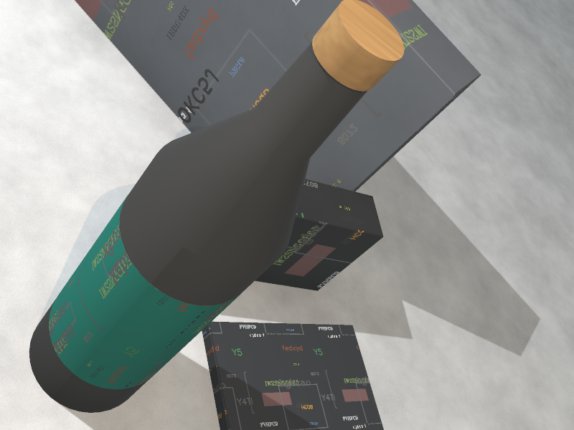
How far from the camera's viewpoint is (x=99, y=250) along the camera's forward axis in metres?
0.358

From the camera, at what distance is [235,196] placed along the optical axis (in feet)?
0.974

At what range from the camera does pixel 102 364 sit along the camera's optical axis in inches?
15.27

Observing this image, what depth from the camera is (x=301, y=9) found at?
0.514 metres

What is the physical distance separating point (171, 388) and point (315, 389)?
0.113 m

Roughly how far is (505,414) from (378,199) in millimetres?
237

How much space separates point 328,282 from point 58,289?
0.238 m

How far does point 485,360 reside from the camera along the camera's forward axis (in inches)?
26.53

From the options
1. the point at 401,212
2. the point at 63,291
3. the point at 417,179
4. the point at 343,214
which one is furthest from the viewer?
the point at 417,179

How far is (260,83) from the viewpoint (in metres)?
0.561

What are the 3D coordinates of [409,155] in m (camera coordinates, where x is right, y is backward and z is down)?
(0.138, -0.798, -0.068)

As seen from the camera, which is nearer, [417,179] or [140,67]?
[140,67]

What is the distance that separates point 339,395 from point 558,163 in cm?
61.1

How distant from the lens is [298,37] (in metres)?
0.525

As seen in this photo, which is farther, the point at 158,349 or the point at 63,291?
the point at 63,291

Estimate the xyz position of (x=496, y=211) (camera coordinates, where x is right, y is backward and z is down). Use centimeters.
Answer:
(24.8, -83.6, -0.5)

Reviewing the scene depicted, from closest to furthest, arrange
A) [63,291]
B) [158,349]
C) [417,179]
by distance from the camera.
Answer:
[158,349] < [63,291] < [417,179]

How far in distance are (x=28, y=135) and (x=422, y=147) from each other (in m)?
0.460

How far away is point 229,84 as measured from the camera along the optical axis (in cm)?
57.8

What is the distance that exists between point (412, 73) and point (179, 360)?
25.7 centimetres

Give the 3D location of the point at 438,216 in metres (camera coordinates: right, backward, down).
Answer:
(0.164, -0.763, 0.002)

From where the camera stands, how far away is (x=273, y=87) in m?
0.284

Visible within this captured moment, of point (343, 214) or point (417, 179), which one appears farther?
point (417, 179)
